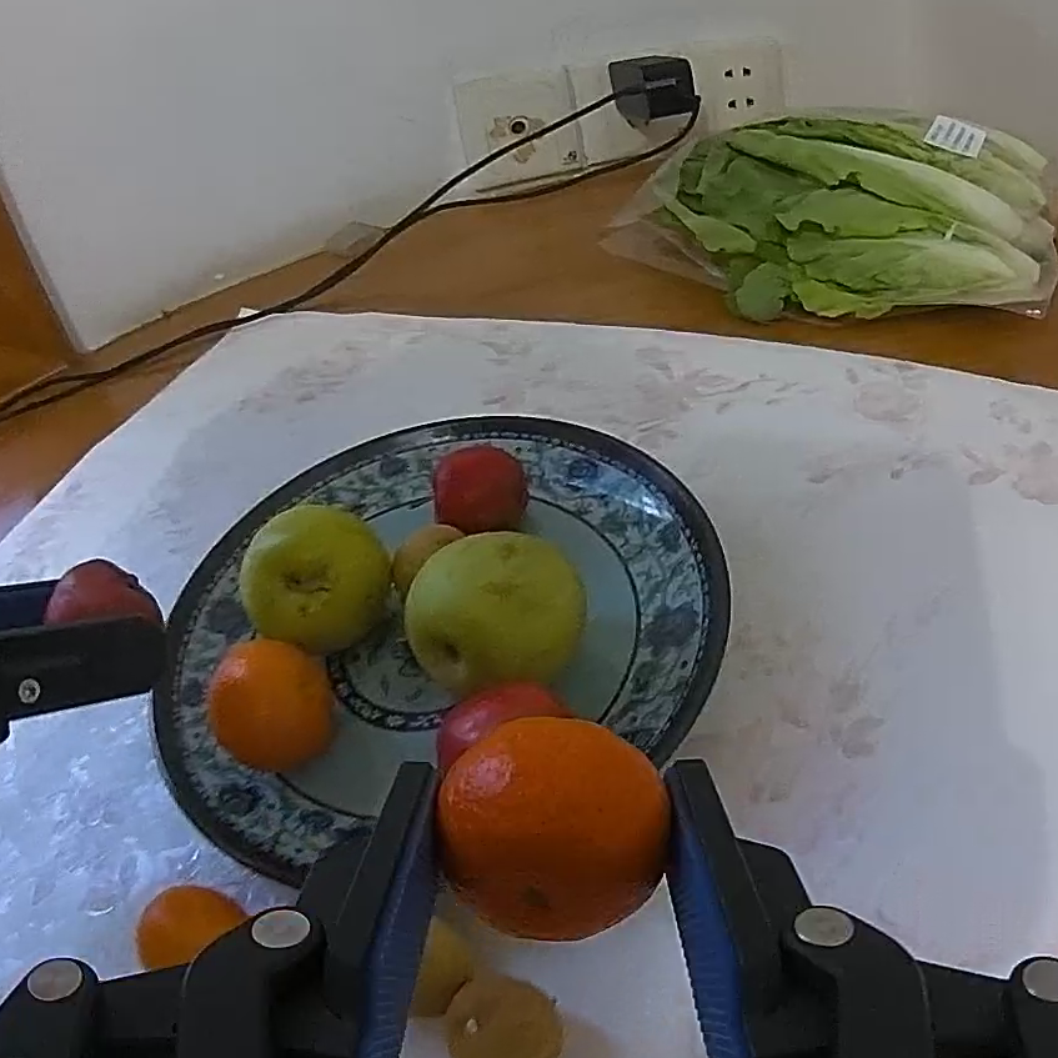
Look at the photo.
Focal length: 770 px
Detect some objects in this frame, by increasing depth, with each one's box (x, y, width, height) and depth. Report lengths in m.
- green apple: [403, 532, 183, 166]; 0.182 m
- green apple: [240, 503, 151, 152]; 0.201 m
- green apple: [392, 523, 73, 74]; 0.217 m
- blue patterned plate: [154, 417, 575, 466]; 0.230 m
- black power adapter: [607, 56, 93, 71]; 0.436 m
- white wall socket: [453, 70, 132, 120]; 0.483 m
- white wall socket: [567, 39, 220, 126]; 0.507 m

